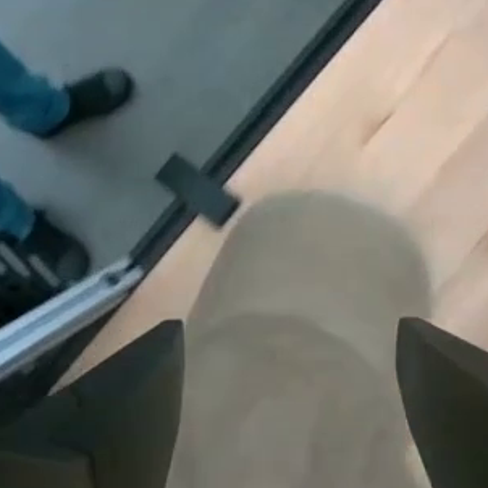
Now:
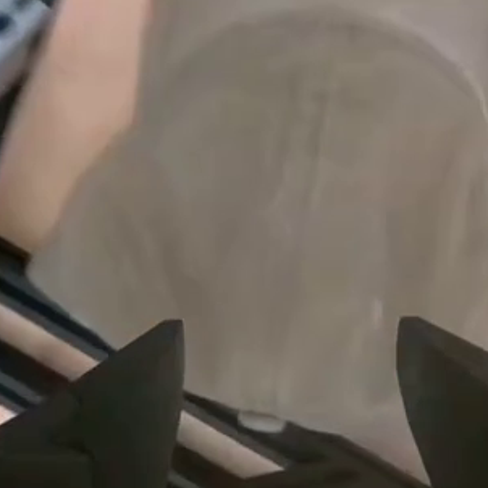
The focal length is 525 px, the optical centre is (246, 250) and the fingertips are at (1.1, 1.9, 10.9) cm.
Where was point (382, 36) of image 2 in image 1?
[326, 338]
